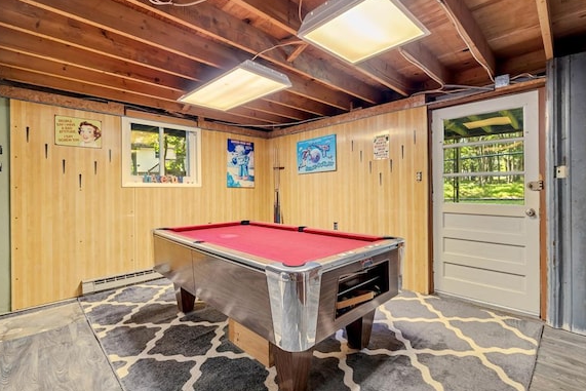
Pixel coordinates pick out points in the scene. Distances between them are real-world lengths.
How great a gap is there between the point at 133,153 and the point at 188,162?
29.6 inches

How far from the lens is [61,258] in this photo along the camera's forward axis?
10.9 feet

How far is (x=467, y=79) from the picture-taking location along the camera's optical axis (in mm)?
3107

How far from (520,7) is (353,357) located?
9.15ft

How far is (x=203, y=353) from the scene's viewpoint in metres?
2.19

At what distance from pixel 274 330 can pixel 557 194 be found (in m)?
2.68

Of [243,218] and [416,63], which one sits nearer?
[416,63]

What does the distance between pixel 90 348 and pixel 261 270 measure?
1.76 m

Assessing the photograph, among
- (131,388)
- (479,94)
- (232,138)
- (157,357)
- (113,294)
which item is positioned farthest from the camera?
(232,138)

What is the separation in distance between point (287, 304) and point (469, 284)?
2.62 m

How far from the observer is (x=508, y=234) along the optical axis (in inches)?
112

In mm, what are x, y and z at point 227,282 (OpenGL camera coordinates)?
(-402, -536, -1795)

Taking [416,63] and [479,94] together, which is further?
[479,94]

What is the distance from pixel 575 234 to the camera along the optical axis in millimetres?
2389

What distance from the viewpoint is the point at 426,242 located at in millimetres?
3313

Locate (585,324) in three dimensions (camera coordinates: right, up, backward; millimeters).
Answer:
(2415, -1066, -2351)

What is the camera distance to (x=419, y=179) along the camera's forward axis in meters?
3.34

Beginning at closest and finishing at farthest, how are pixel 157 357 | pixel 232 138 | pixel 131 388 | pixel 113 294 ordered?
pixel 131 388 < pixel 157 357 < pixel 113 294 < pixel 232 138

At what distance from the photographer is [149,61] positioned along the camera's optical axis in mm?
2609

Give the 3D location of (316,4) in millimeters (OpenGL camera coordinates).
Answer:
(168, 1345, -1997)

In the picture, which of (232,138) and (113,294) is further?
(232,138)

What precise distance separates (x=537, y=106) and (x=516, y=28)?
0.79 m

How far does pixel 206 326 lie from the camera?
8.59 ft
